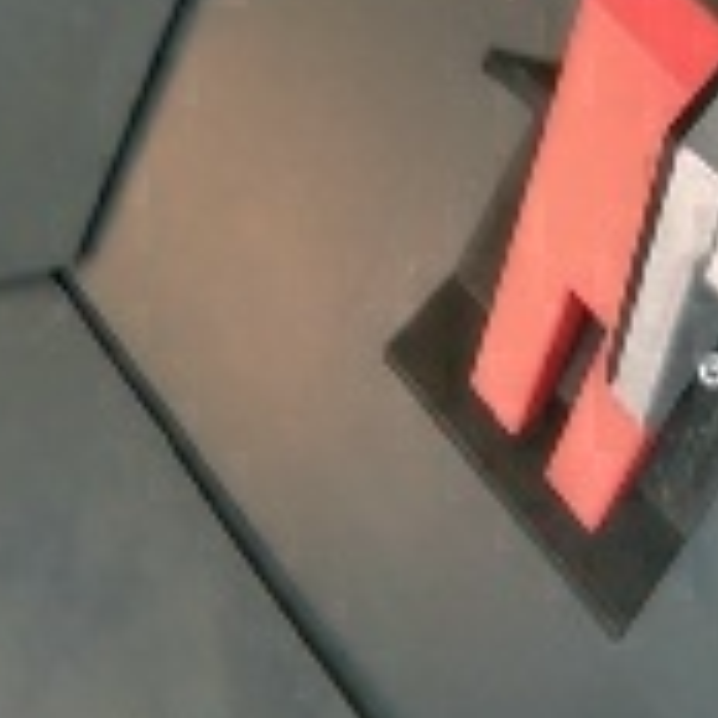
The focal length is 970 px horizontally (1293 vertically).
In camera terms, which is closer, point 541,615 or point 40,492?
point 541,615

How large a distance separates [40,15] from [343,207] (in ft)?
0.531

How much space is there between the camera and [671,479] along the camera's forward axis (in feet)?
1.176

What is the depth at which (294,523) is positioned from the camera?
459 mm

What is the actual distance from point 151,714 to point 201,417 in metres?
0.108

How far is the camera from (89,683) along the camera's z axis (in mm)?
445

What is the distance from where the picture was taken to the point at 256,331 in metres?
0.459

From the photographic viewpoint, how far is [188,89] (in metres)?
0.465

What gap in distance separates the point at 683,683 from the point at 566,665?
0.047m

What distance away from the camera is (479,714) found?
1.373ft

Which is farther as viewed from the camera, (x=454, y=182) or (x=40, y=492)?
(x=40, y=492)

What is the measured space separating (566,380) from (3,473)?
27.9 centimetres

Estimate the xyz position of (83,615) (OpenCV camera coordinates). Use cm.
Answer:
(-12.8, 9.0, 45.6)

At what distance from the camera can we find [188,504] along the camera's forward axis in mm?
473

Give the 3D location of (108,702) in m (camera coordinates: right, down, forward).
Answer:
(-0.113, 0.116, 0.442)

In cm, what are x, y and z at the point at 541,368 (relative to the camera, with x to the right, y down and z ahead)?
(6.4, 0.2, 33.9)

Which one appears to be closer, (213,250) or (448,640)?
(448,640)

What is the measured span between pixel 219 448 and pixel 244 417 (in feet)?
0.067

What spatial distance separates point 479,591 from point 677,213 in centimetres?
31.6

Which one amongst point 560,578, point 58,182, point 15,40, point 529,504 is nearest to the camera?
point 529,504

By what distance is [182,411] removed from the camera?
0.488 meters

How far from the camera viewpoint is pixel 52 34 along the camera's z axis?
45.6cm

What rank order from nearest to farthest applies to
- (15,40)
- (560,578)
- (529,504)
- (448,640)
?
(529,504)
(560,578)
(448,640)
(15,40)
